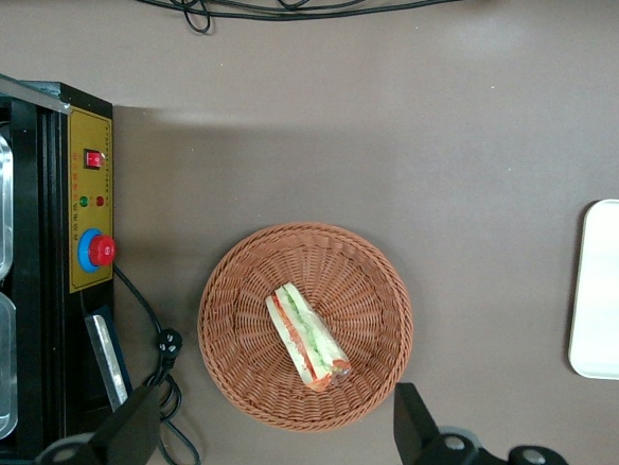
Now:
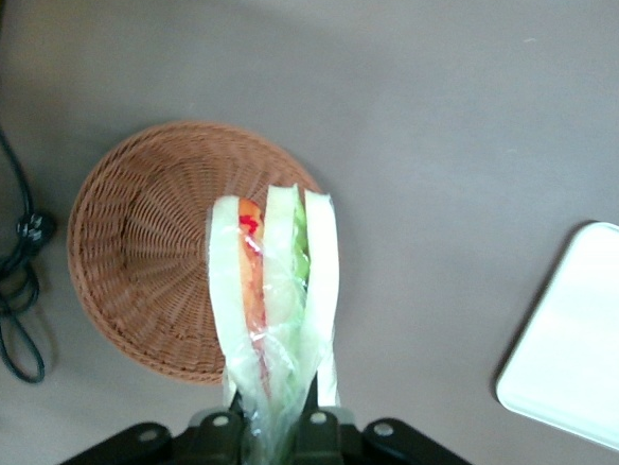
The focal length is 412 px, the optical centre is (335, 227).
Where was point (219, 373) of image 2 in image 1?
[342, 415]
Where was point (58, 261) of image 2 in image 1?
[189, 366]
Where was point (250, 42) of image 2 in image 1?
[288, 157]
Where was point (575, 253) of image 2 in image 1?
[590, 231]
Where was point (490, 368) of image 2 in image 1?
[559, 346]
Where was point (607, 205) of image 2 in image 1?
[601, 185]
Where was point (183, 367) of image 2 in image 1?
[312, 420]
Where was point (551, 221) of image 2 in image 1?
[561, 212]
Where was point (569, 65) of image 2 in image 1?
[529, 94]
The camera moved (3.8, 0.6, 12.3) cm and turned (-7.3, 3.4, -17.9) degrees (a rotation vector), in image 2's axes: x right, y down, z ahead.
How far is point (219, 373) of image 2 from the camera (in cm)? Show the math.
Match in image 1: (342, 415)
Lens distortion: small
With the camera's turn undone = (342, 415) rotated by (7.3, -3.4, 17.9) degrees = (270, 346)
Parallax in x = 270 - 219 = 51 px
Pixels from centre = 270 - 335 = -65 px
Depth = (focal length * move right - pixels from centre * move ahead) / parallax = (412 * 3.8 - (-65) * 12.3) / 51 = (1565.6 - (-799.5)) / 51 = 2365.1 / 51 = 46.4 cm
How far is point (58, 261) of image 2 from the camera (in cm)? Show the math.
Match in image 1: (189, 366)
Lens distortion: small
With the camera's turn undone = (189, 366) rotated by (7.3, -3.4, 17.9) degrees = (138, 259)
Parallax in x = 138 - 58 = 80 px
Pixels from centre = 138 - 335 = -197 px
Depth = (focal length * move right - pixels from centre * move ahead) / parallax = (412 * 3.8 - (-197) * 12.3) / 80 = (1565.6 - (-2423.1)) / 80 = 3988.7 / 80 = 49.9 cm
